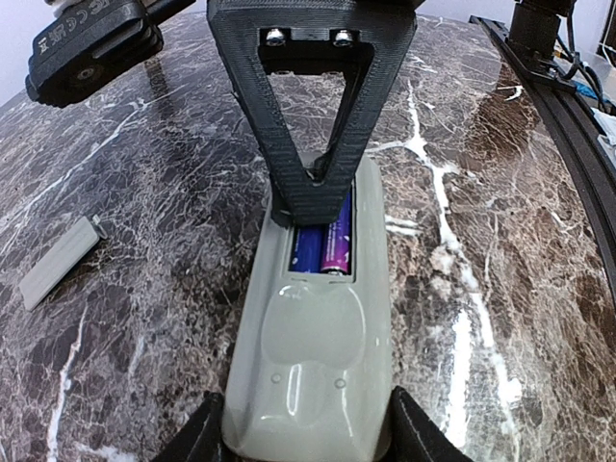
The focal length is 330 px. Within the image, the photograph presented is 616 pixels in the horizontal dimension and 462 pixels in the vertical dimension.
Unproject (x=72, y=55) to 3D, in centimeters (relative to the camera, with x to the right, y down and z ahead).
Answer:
(-7.7, -6.0, 8.3)

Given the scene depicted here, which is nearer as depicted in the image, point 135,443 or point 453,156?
point 135,443

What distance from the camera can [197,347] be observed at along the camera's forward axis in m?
0.11

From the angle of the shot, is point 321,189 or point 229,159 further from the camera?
point 229,159

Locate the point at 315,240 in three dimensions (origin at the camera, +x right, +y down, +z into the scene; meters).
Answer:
(0.005, 0.003, 0.116)

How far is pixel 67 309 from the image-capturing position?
12.4 centimetres

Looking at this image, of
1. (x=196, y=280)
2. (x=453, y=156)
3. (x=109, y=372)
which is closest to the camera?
(x=109, y=372)

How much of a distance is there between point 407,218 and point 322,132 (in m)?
0.08

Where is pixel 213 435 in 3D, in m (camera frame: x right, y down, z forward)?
(-0.024, 0.056, 0.077)

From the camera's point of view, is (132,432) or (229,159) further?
(229,159)

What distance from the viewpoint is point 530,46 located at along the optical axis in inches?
11.32

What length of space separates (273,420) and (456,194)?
0.451ft

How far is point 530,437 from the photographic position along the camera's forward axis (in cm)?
8.1

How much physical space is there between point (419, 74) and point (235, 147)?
181 mm

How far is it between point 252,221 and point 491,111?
20.3 centimetres

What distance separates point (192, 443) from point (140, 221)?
0.403 feet

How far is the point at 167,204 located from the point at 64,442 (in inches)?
4.91

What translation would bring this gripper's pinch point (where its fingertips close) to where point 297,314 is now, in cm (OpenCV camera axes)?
(-0.3, -3.0, 0.4)

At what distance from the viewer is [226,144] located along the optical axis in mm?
195

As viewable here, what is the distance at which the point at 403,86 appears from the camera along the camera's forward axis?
24.0 cm

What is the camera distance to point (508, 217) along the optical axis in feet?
0.48

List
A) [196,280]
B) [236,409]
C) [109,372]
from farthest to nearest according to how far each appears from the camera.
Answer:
1. [196,280]
2. [109,372]
3. [236,409]

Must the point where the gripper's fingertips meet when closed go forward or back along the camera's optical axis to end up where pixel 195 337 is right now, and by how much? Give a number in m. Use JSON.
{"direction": "forward", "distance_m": 0.024}

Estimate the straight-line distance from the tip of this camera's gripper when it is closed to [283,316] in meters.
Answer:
0.03

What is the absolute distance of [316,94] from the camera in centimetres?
23.3

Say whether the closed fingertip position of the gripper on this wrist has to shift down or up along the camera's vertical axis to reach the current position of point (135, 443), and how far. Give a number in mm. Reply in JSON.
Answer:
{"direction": "down", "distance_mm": 19}

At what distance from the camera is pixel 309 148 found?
0.614 feet
